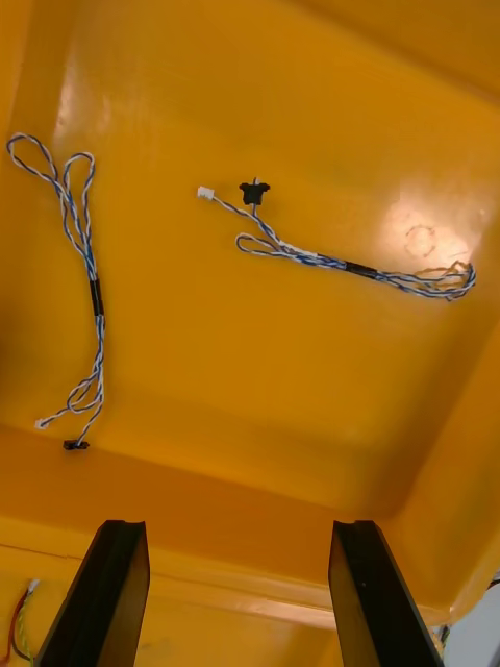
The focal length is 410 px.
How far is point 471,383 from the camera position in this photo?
269mm

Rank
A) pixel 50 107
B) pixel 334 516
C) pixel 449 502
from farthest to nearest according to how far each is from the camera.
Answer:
pixel 334 516 > pixel 449 502 > pixel 50 107

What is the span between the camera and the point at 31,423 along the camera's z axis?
9.65 inches

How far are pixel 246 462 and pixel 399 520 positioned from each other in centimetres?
12.0

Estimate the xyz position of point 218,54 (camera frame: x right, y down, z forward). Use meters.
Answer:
(-0.011, -0.138, 0.201)

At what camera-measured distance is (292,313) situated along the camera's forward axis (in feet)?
0.80

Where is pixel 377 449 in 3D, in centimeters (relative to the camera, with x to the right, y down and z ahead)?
(9.2, 7.9, 27.7)

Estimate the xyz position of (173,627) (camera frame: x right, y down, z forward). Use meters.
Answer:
(-0.050, 0.219, 0.303)

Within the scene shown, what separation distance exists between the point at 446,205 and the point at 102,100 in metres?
0.19

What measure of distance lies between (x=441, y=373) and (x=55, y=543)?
243 mm

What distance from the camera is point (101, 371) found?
235 millimetres

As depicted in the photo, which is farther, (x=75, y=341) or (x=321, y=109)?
(x=75, y=341)

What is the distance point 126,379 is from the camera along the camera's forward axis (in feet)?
0.80

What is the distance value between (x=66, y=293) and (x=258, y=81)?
150mm

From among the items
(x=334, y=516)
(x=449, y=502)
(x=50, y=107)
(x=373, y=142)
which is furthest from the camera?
(x=334, y=516)

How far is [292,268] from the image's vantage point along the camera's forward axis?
0.23 meters

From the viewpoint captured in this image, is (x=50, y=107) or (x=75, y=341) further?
(x=75, y=341)

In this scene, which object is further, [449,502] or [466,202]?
[449,502]

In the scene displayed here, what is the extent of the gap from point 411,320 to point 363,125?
0.12 meters

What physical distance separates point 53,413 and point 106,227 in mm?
114

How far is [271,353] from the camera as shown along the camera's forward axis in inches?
9.81

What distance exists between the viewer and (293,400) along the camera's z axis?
0.852ft

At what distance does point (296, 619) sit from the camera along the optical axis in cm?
22.7
